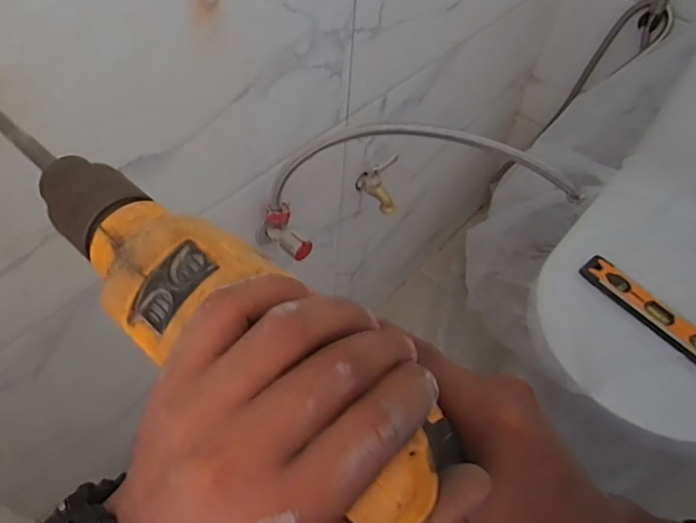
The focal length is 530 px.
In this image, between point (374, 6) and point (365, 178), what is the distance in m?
0.254

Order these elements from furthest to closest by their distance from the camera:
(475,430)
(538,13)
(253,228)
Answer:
(538,13)
(253,228)
(475,430)

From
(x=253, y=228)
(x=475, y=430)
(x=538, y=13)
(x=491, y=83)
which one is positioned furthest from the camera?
(x=491, y=83)

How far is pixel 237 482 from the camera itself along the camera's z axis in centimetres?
15.2

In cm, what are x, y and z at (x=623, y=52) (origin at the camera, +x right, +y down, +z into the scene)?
(48.3, -36.5, 92.4)

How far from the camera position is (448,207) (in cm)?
129.2

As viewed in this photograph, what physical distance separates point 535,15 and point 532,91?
6.58 inches

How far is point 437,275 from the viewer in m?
1.262

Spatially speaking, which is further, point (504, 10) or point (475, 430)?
point (504, 10)

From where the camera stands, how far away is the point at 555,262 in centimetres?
77.4

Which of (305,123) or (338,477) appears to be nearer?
(338,477)

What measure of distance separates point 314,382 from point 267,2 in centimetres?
39.3

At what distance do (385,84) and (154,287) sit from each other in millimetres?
546

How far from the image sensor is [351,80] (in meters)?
0.616

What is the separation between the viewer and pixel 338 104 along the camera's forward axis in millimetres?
620

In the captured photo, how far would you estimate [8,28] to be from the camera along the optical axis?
12.22 inches

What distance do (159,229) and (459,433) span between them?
149 millimetres

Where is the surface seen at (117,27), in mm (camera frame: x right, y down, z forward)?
(-158, -160, 362)

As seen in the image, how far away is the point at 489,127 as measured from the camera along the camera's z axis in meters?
1.265

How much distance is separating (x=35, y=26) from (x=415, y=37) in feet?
1.533

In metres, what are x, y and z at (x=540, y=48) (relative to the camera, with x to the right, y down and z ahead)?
(0.378, -0.418, 1.037)

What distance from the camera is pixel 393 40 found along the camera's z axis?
63.3 cm
